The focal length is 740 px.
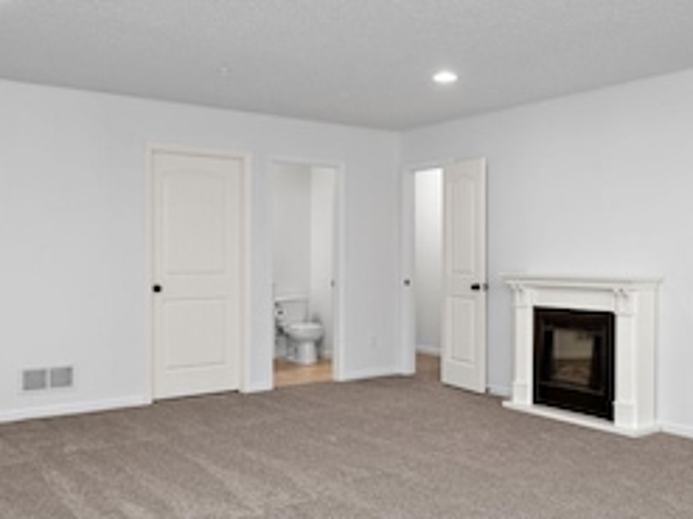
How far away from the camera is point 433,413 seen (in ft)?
18.9

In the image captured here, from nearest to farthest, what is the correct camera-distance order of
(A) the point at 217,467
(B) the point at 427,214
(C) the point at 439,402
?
(A) the point at 217,467 → (C) the point at 439,402 → (B) the point at 427,214

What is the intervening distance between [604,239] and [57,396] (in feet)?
14.4

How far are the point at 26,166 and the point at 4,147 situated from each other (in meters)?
0.21

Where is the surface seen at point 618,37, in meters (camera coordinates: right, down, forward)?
(1.62, -1.32, 4.29)

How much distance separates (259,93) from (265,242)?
1464 mm

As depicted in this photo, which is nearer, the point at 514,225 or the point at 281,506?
the point at 281,506

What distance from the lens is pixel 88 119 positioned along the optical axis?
586 cm

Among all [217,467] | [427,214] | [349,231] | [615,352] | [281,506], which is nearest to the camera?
[281,506]

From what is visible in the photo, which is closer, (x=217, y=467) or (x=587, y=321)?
(x=217, y=467)

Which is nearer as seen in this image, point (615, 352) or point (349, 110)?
point (615, 352)

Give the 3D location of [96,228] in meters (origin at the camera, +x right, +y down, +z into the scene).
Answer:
(-1.98, -0.25, 5.92)

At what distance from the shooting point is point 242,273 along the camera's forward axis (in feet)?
21.7

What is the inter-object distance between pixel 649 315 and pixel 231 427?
10.1 feet

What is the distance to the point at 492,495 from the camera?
380cm

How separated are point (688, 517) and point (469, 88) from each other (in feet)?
11.2

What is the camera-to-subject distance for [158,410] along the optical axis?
19.2 ft

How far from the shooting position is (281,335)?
8671 millimetres

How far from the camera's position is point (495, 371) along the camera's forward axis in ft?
21.8

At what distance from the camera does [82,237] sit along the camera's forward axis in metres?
5.86

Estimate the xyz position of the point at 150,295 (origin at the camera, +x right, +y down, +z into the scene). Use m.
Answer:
(-1.62, 0.29, 6.15)

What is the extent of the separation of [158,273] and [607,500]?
157 inches

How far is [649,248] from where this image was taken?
5334 millimetres
